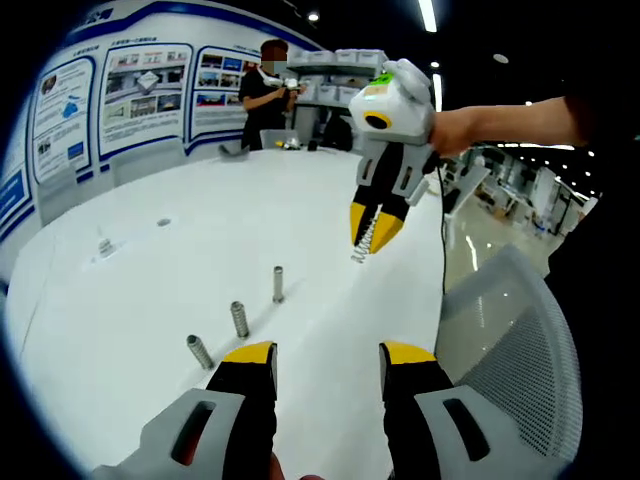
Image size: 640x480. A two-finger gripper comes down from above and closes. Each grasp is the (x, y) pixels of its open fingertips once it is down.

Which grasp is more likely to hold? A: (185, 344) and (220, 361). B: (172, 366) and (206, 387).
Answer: A

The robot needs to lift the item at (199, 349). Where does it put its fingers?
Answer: [[187, 362], [215, 346]]

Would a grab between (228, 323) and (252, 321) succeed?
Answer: Yes

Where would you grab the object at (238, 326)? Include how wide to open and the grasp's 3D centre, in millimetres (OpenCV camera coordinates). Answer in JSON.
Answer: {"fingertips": [[221, 327], [258, 315]], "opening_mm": 48, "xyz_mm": [-96, 88, 217]}

